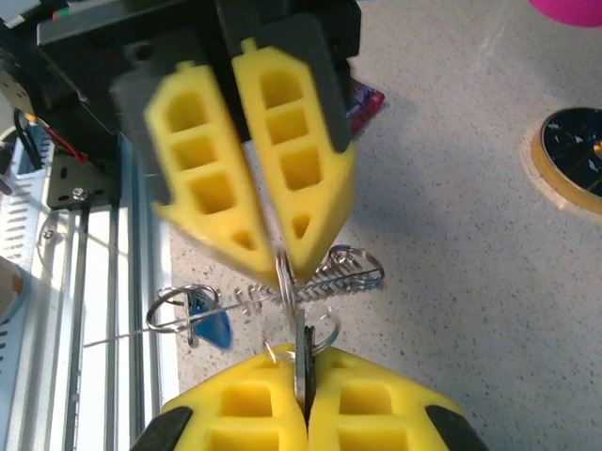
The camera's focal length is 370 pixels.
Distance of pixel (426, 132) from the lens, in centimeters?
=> 45.4 centimeters
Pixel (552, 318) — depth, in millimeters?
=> 335 millimeters
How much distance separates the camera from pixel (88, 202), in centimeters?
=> 37.7 centimeters
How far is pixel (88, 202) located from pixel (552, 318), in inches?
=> 18.3 inches
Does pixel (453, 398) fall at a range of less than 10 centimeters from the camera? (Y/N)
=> N
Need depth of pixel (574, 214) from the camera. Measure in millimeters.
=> 396 millimeters
